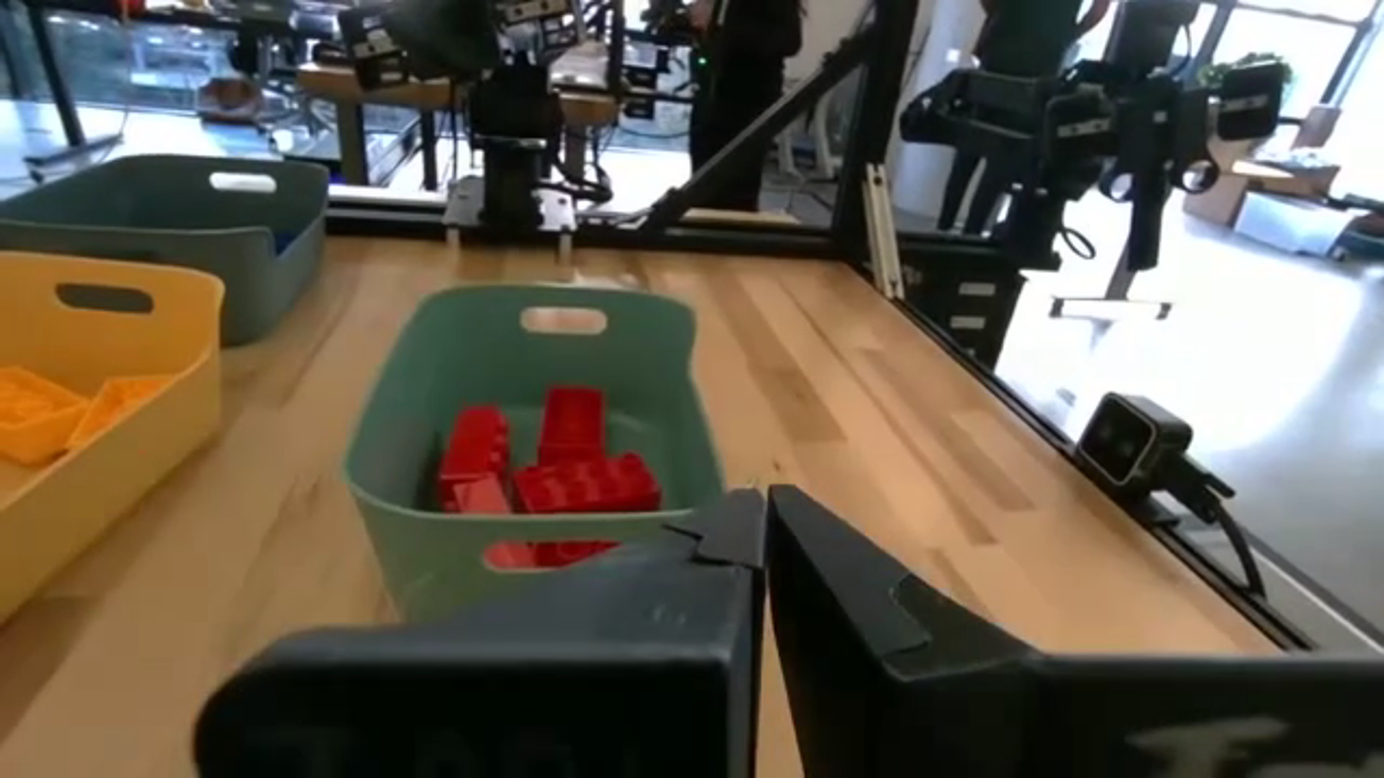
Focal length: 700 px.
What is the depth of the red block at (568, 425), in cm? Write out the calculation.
Physical span: about 3.2 cm
Edge pixels: (543, 425), (604, 425)
Apparent span = 604 - 543 = 61 px
Distance from the camera = focal length * physical span / apparent span = 700 * 3.2 / 61 = 36.7 cm
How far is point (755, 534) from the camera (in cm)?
8.5
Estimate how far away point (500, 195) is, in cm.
68.8
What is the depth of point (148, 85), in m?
3.457
